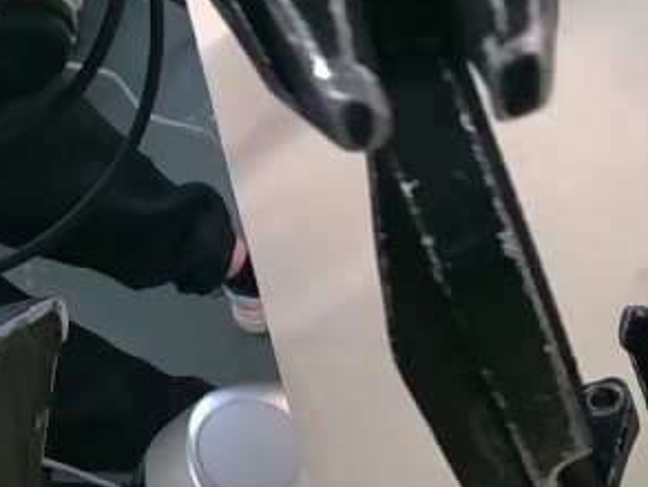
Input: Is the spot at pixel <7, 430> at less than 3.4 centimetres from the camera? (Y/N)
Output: N
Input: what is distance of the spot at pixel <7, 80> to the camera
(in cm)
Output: Somewhere near 28.8 centimetres.
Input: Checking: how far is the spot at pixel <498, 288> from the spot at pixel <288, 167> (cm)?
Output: roughly 24.9 centimetres
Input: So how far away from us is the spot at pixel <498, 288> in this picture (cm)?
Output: About 7.8 centimetres from the camera.
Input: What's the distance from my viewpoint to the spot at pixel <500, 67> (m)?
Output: Its depth is about 0.062 metres.
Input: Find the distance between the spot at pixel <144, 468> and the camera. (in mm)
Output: Close to 470 millimetres.
